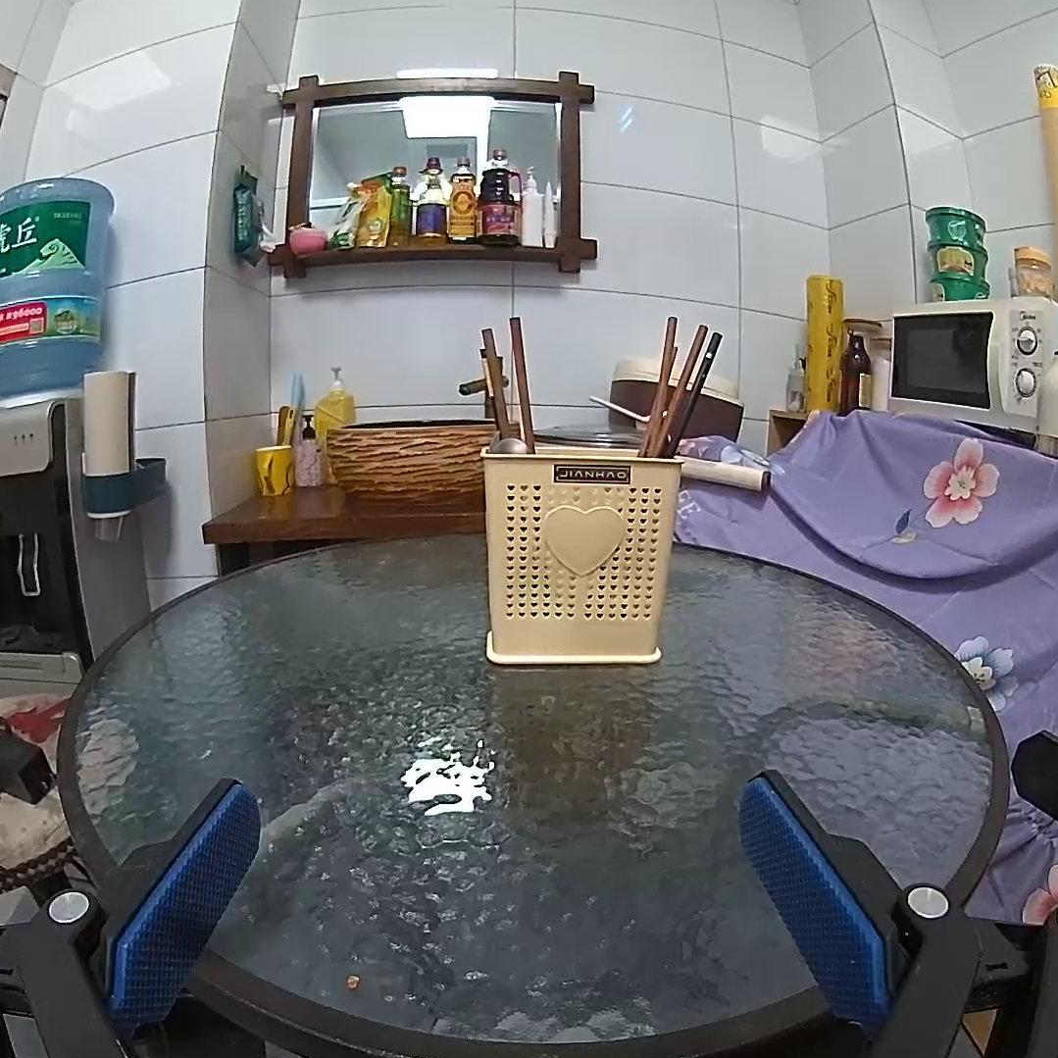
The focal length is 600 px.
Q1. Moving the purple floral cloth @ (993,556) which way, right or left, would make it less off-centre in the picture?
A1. left

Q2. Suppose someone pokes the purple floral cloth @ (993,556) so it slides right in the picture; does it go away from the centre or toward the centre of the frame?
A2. away from the centre

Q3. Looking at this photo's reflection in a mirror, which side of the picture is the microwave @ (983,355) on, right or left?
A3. left

